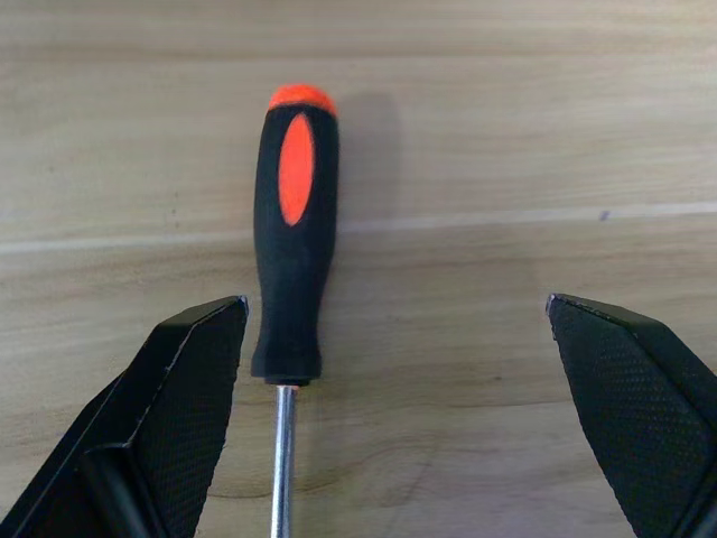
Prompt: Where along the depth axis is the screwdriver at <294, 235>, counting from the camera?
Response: 12.0 centimetres

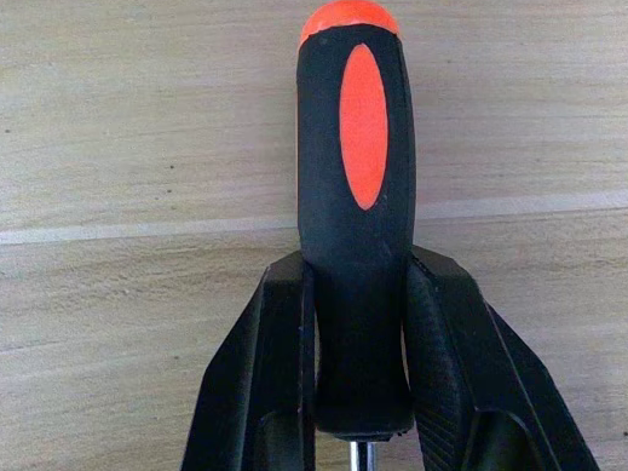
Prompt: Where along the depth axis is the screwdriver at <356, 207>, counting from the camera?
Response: 8.8 centimetres

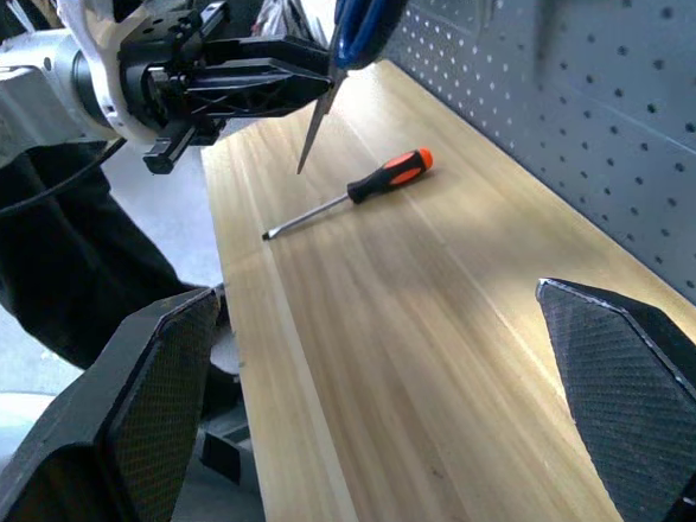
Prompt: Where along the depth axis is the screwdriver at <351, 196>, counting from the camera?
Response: 46.6 centimetres

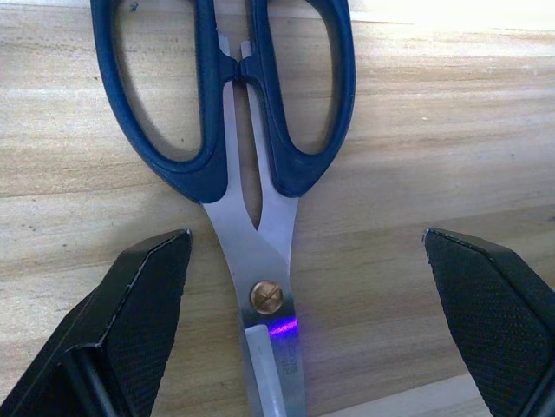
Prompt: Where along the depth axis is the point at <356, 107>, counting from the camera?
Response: 12.8 centimetres

